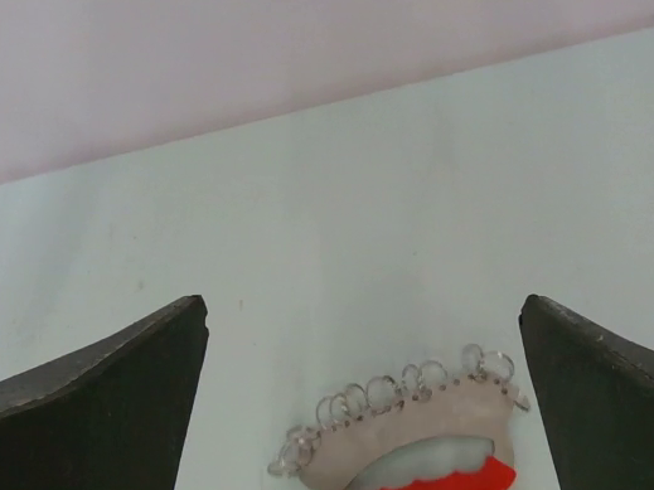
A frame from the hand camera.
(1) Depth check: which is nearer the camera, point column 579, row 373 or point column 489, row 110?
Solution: Point column 579, row 373
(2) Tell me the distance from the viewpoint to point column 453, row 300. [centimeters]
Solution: 40.3 centimetres
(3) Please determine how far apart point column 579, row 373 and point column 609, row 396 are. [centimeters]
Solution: 1.4 centimetres
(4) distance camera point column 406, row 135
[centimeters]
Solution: 52.2 centimetres
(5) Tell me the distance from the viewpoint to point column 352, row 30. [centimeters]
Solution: 52.4 centimetres
